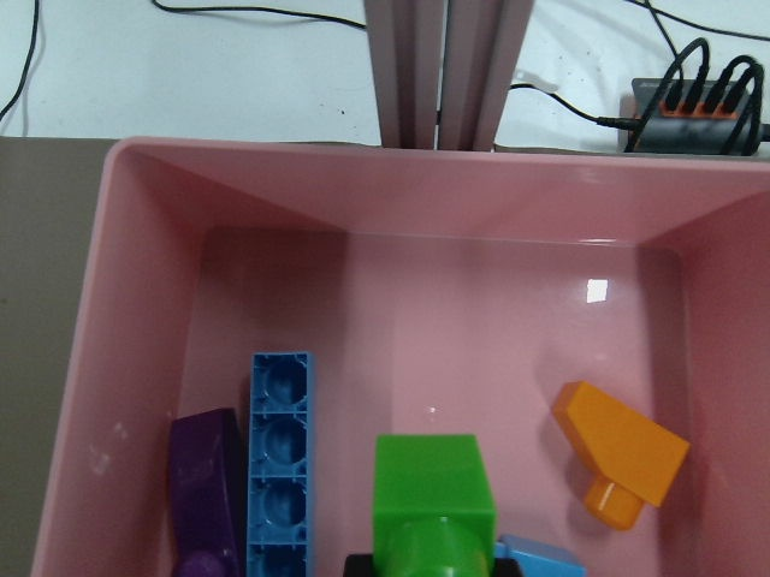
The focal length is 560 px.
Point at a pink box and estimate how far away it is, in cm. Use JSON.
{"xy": [129, 397], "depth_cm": 28.5}
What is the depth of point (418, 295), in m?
0.345
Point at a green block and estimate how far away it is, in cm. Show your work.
Location: (433, 491)
Edge pixels: (373, 505), (495, 505)
Size in the image = 495 - 373 = 122 px
Real size ≈ 3.0 cm
Distance from the camera = focal length · real size / size in the image = 560 · 3.0 / 122 = 13.8 cm
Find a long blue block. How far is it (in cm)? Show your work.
Location: (280, 470)
Edge pixels: (248, 464), (309, 464)
Size in the image = 309 - 248 = 61 px
Real size ≈ 3.2 cm
Distance from the camera = focal length · real size / size in the image = 560 · 3.2 / 61 = 29.4 cm
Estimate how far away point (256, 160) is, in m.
0.276
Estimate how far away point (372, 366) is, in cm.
33.7
